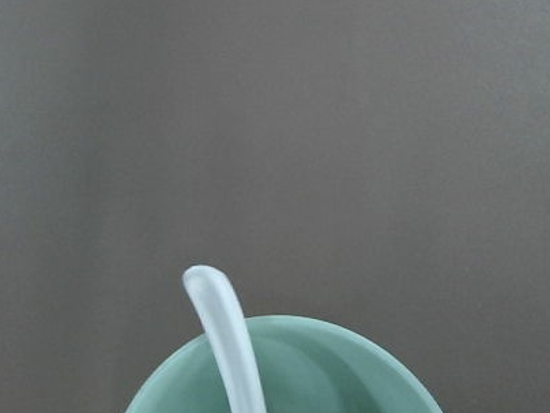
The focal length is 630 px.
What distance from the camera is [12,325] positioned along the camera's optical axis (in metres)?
0.34

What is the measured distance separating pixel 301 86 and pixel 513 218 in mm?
129

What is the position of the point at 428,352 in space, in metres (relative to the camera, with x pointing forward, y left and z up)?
(0.287, -0.068, -0.065)

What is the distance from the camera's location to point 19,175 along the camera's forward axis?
36.8 centimetres

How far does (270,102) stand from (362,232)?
91 millimetres

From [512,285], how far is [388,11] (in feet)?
0.53

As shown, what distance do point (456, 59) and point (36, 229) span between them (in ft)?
0.81

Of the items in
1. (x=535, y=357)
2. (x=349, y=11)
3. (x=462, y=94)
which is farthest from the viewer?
(x=349, y=11)

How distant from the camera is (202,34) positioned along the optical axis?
0.38 metres

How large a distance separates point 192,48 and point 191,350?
0.19m

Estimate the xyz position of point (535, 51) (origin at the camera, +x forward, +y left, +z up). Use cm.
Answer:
(32.6, -13.1, 7.9)

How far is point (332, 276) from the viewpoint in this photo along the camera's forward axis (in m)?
0.31

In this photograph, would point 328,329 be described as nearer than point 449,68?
Yes

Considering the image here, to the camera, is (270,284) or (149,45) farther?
(149,45)

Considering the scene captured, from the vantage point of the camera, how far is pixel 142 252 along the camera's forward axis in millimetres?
334

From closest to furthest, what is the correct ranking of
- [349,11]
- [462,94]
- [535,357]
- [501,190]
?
1. [535,357]
2. [501,190]
3. [462,94]
4. [349,11]

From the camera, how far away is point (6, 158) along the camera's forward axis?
0.37 m

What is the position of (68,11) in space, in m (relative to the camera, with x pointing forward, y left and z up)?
(0.405, 0.135, 0.128)

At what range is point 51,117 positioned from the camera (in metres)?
0.38

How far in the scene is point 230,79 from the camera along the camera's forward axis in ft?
1.18

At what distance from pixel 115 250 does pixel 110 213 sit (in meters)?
0.02

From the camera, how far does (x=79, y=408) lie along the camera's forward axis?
0.31 m

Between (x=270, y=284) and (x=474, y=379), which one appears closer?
(x=474, y=379)
